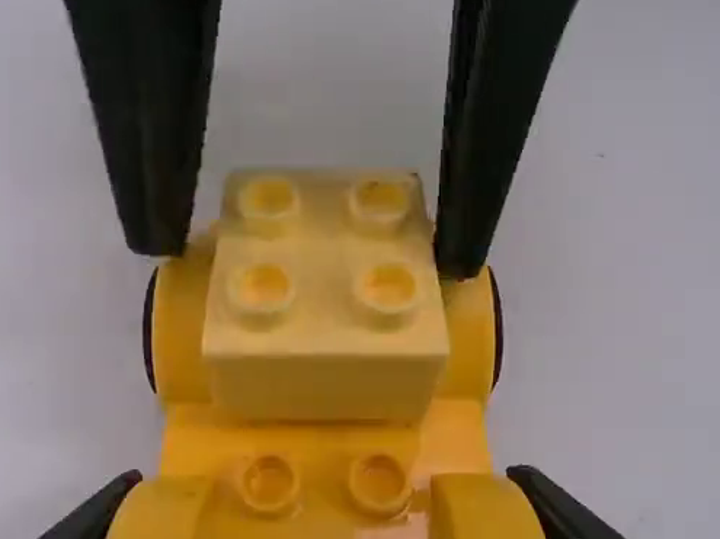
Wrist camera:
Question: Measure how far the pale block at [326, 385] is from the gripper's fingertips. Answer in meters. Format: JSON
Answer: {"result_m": 0.03}

